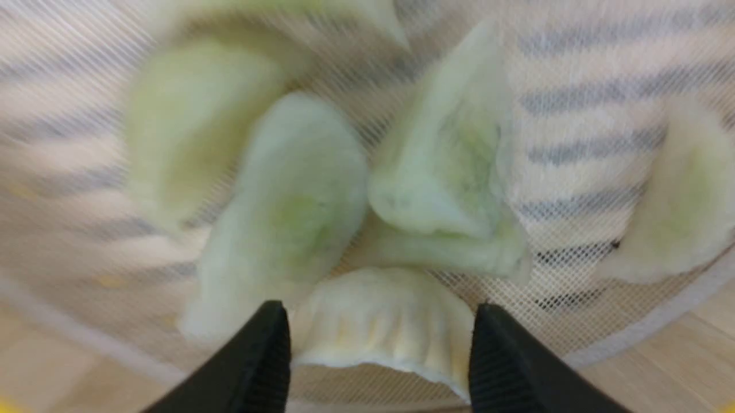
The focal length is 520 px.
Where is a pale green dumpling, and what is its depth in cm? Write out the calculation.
Location: (287, 225)
Endpoints: (226, 207), (341, 254)
Size in the image = √((341 − 226)² + (254 − 207)²) = 124 px
True size ≈ 3.3 cm
Depth = focal length × true size / size in the image = 520 × 3.3 / 124 = 13.8 cm
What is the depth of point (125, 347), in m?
0.145
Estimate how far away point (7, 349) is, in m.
0.123
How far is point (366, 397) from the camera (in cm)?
15.6
